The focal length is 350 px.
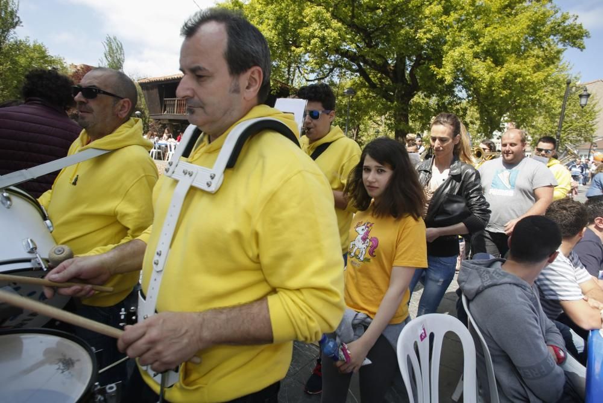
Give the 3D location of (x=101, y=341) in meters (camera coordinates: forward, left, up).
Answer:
(1.82, 1.05, -0.73)

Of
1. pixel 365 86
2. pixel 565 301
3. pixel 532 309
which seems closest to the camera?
pixel 532 309

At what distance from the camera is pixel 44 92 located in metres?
2.51

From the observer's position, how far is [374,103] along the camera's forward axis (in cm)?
1883

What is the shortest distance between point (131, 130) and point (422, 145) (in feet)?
37.4

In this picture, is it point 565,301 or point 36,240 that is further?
point 565,301

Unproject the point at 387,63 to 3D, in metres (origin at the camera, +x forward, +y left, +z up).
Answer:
(18.19, -4.50, 7.24)

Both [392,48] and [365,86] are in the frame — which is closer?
[392,48]

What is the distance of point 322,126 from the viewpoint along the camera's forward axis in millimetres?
3092

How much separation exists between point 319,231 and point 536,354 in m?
1.46

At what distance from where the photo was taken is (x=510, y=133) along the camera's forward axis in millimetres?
3740

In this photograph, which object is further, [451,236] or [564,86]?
[564,86]

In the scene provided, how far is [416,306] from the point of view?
423 cm

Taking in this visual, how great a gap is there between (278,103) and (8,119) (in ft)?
6.61

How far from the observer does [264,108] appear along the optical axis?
46.8 inches

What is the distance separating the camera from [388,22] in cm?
1644

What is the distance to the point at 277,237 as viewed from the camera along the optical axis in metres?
0.98

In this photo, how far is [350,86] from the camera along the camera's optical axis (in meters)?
20.5

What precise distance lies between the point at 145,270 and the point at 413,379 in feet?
5.11

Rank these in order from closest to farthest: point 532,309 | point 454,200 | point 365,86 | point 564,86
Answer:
1. point 532,309
2. point 454,200
3. point 365,86
4. point 564,86

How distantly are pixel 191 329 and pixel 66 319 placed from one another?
35cm

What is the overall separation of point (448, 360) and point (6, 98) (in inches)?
1048

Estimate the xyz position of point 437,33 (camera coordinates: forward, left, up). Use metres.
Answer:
(15.23, -5.97, 7.36)
